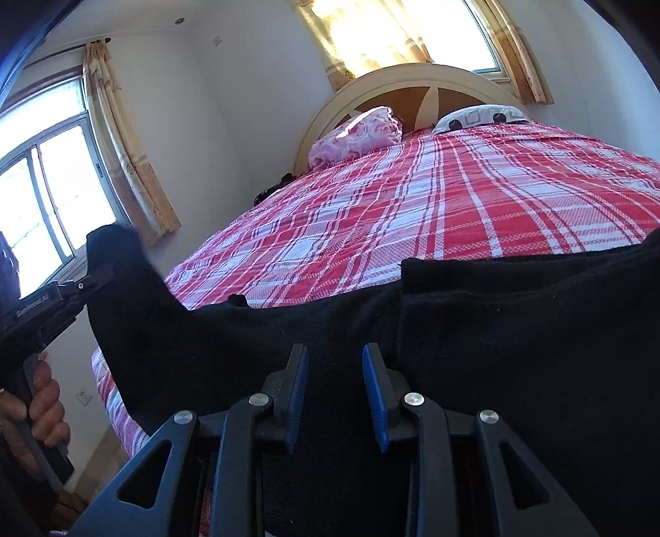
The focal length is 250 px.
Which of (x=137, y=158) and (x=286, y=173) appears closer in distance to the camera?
(x=137, y=158)

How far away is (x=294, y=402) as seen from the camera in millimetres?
77

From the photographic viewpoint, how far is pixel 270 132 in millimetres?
1834

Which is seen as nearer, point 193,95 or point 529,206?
point 529,206

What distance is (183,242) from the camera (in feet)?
5.028

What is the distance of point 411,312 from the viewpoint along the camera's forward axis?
0.117 metres

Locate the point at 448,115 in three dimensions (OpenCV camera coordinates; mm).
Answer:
(655, -952, 1097)

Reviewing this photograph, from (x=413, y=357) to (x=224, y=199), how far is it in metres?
2.127

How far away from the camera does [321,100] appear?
5.100ft

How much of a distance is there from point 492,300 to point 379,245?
0.141 meters

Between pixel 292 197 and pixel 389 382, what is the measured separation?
0.900m

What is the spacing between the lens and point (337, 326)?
5.62 inches

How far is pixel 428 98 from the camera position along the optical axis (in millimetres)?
1280

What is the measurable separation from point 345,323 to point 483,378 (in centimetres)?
8.0

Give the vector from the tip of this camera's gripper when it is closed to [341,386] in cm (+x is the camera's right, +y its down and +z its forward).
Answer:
(0.3, 1.1, -1.8)

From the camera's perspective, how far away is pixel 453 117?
1072 mm

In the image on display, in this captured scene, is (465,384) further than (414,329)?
No

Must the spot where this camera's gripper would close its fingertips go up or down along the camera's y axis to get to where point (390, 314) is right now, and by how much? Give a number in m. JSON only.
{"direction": "up", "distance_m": 0.021}

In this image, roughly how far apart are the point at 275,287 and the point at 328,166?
1214 mm

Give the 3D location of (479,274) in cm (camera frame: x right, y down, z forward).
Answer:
(7.4, -0.5, 11.4)

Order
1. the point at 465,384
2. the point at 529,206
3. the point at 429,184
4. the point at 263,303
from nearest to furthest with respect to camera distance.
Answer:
the point at 465,384 → the point at 529,206 → the point at 263,303 → the point at 429,184

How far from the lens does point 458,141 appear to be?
2.410ft

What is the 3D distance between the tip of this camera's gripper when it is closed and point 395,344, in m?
0.034

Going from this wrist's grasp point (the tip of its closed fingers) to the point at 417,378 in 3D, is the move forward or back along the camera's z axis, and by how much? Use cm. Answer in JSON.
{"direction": "back", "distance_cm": 3.4}

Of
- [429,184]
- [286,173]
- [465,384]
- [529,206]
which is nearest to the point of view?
[465,384]

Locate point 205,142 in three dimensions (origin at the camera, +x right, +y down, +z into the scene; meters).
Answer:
(-1.080, -1.201, 1.712)

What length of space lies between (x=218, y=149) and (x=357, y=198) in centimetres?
199.9
